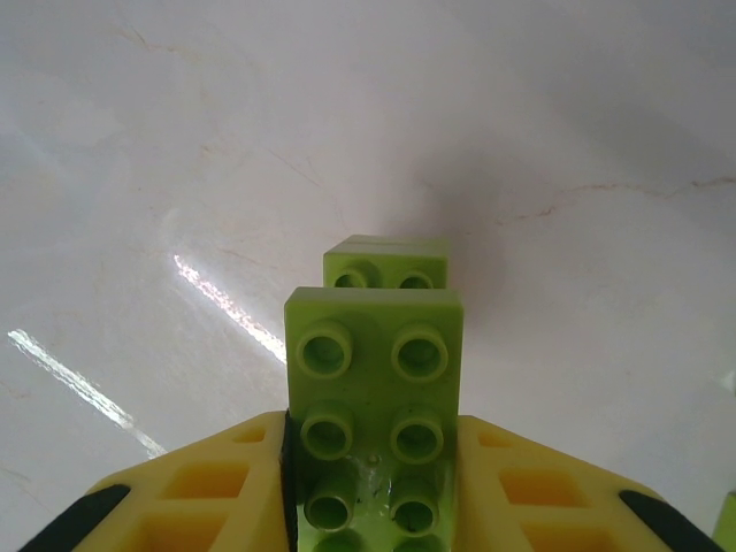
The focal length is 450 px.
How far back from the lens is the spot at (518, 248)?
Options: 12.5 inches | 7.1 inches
7.1 inches
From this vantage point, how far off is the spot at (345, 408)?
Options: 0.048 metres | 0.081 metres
0.081 metres
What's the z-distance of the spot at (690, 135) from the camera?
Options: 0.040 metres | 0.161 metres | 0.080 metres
0.161 metres
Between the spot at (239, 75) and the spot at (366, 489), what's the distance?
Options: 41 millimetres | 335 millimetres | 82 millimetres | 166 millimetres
166 millimetres
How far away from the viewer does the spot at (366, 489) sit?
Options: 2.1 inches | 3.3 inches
3.3 inches
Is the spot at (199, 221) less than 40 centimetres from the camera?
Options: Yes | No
Yes
